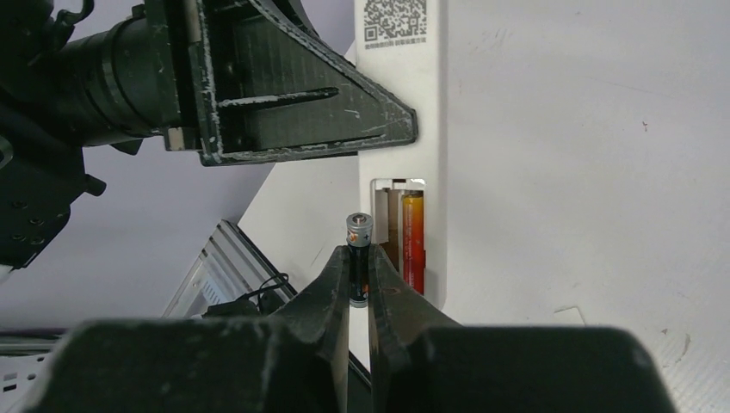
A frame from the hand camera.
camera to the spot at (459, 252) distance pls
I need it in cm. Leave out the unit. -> 46.5
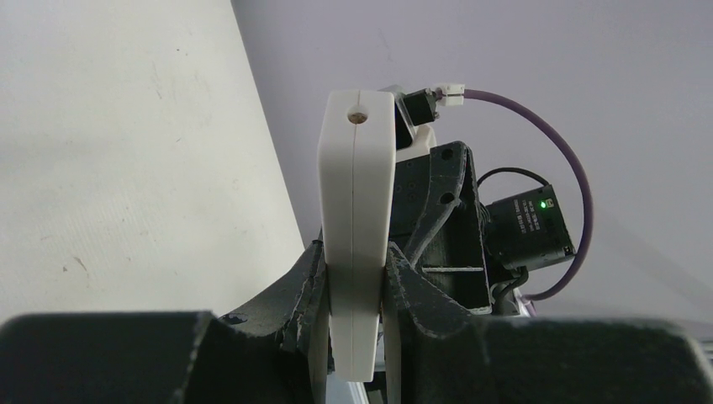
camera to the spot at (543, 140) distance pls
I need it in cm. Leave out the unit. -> 72.4
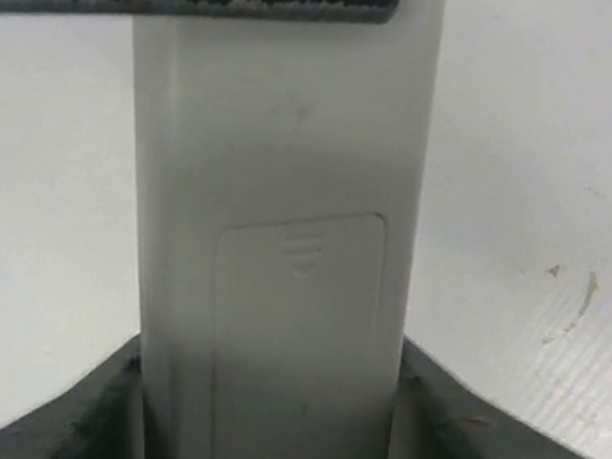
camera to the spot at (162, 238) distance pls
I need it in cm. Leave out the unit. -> 9.5
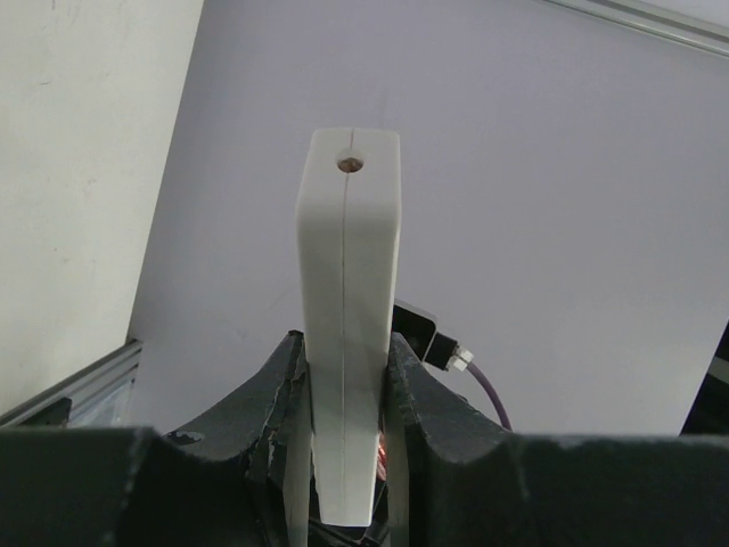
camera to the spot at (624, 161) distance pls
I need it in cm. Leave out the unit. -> 73.6
